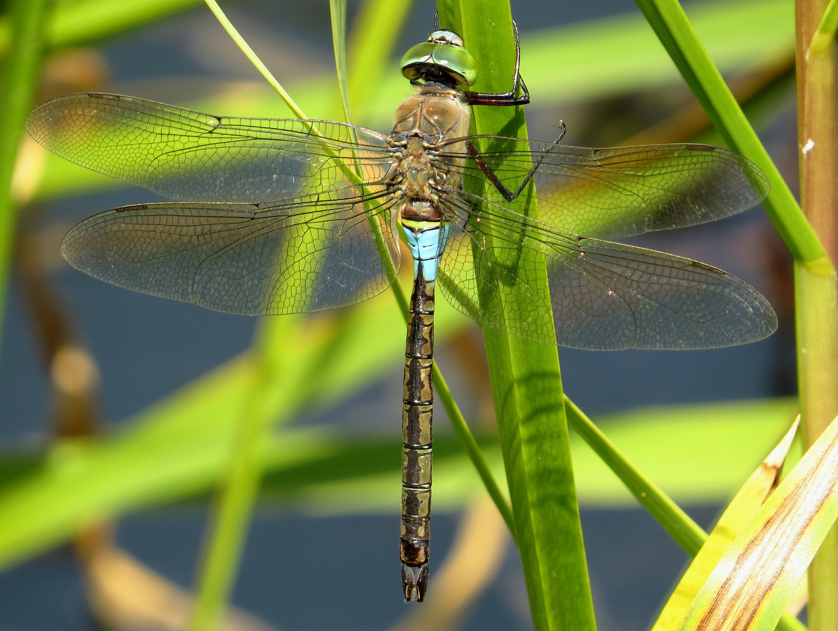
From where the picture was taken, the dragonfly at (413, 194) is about 12.4 cm away.
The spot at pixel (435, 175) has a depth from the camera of 12.2 cm.
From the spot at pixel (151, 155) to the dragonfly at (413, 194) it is 3.4 cm.
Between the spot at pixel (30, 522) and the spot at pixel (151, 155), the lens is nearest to the spot at pixel (151, 155).
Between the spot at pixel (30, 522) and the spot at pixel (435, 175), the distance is 9.4 cm.
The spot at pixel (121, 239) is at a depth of 12.5 cm.
